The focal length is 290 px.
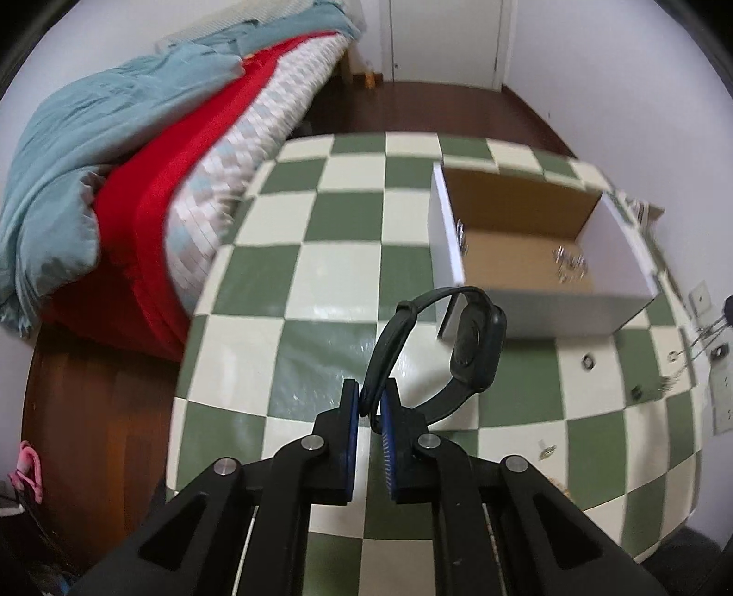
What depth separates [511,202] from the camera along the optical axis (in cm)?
22.1

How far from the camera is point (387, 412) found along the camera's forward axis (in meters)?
0.09

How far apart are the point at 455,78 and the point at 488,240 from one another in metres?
2.17

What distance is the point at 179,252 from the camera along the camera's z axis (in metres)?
0.28

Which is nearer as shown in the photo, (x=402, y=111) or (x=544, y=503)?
(x=544, y=503)

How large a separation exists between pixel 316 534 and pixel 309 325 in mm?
154

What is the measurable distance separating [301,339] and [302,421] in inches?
2.42

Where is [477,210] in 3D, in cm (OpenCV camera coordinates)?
(10.0, -8.0, 23.4)

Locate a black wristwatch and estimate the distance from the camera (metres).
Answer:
(479, 350), 0.101 metres

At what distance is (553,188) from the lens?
19.9 cm

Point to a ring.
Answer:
(587, 362)

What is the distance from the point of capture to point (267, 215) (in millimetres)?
283

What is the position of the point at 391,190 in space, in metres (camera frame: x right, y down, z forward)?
(0.026, -0.116, 0.290)

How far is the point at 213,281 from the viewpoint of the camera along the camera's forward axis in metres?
0.24

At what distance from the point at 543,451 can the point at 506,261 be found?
16.3 cm

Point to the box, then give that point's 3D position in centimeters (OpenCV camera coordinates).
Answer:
(541, 313), at (11.5, 0.9, 16.1)

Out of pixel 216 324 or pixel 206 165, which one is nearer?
pixel 216 324

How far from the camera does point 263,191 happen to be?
12.11 inches

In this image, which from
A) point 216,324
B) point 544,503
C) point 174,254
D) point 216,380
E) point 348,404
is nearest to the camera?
point 544,503

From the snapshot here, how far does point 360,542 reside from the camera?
13.1 centimetres
